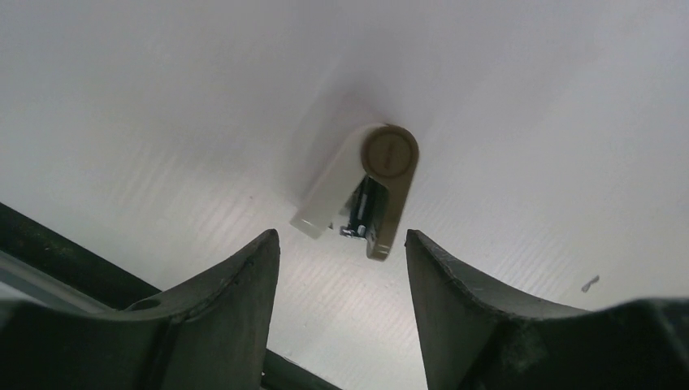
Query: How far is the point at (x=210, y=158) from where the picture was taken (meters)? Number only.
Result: 0.175
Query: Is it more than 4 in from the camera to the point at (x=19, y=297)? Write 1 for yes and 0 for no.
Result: 1
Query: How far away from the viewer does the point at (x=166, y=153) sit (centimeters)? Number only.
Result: 17.3
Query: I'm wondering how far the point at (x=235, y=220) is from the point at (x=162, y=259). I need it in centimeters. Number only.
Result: 4.6
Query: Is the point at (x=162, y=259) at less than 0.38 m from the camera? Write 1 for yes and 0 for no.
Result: 1
